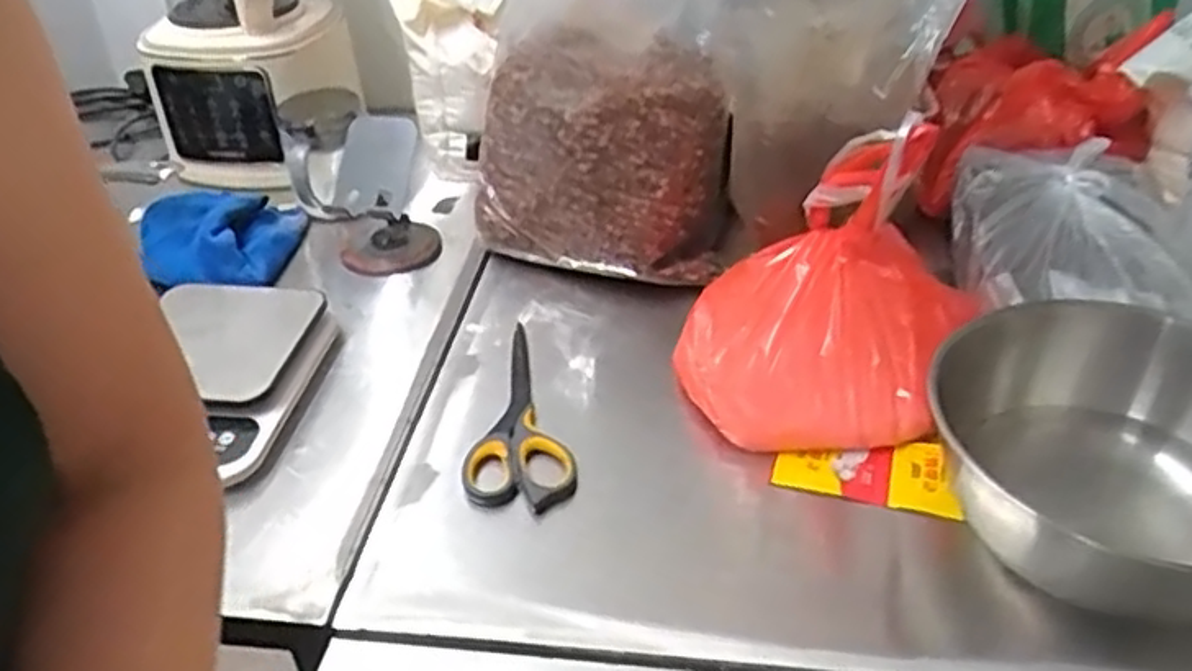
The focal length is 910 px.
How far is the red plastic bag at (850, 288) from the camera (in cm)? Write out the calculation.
Endpoints: (911, 111), (909, 442)
Real size ≈ 21.7 cm
Size in pixels = sqrt((911 - 909)^2 + (442 - 111)^2) = 331 px
Distance from the camera = focal length * real size / size in pixels = 910 * 21.7 / 331 = 59.7 cm
